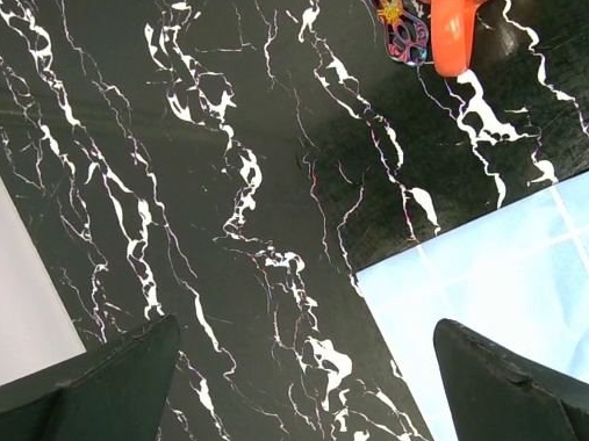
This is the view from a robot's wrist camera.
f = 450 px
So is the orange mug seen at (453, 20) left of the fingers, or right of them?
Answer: Right
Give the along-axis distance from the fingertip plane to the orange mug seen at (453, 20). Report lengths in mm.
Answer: 110 mm
